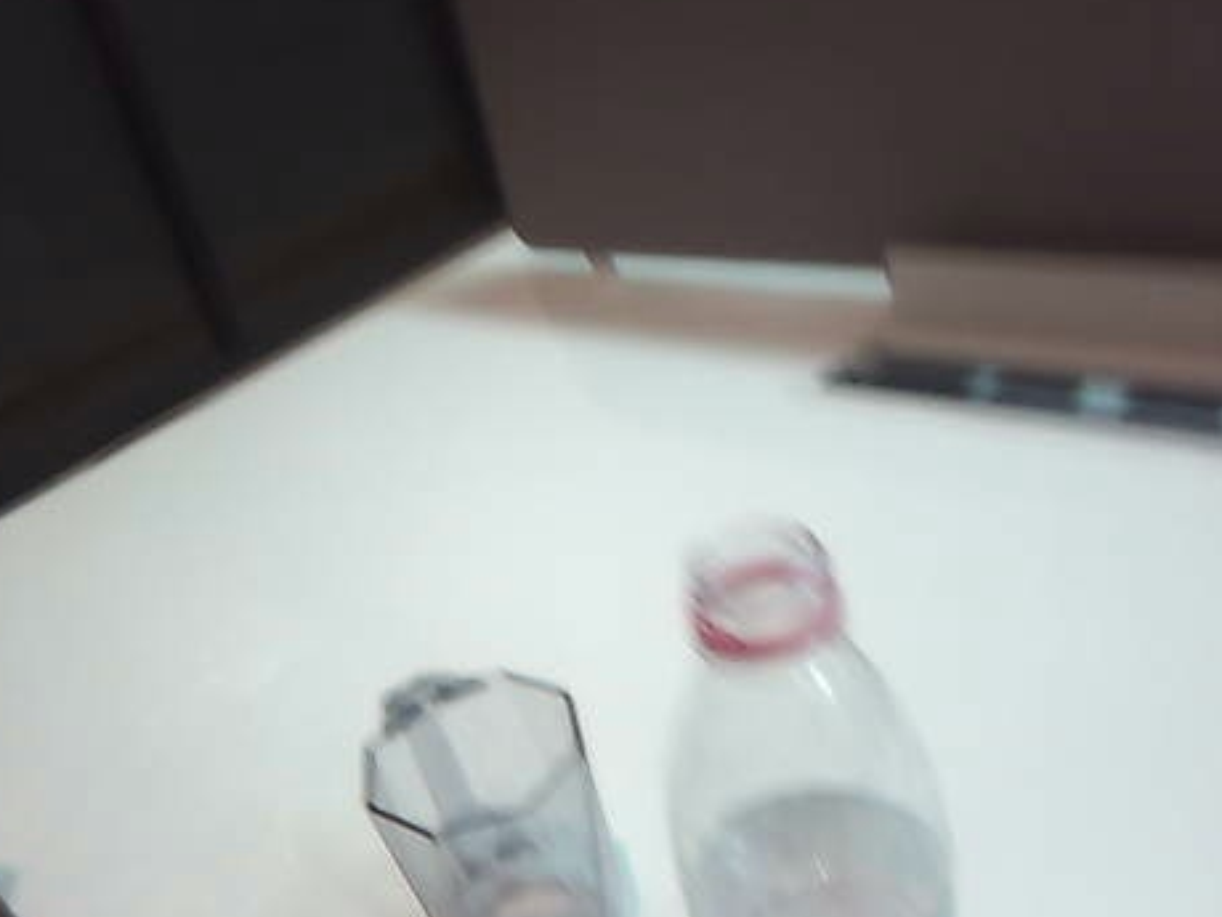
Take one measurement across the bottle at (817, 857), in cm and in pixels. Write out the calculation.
True size ≈ 6.0 cm
Opposite edges: (684, 884), (945, 832)
Size in the image = √((945 - 684)² + (884 - 832)²) = 266 px
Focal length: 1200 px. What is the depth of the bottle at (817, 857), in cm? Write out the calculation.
Depth = focal length × true size / size in the image = 1200 × 6.0 / 266 = 27.1 cm
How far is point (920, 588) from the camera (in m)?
0.591
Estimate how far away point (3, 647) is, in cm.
81.5
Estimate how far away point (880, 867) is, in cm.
26.5
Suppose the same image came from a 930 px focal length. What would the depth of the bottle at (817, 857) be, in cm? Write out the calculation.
Depth = focal length × true size / size in the image = 930 × 6.0 / 266 = 21.0 cm
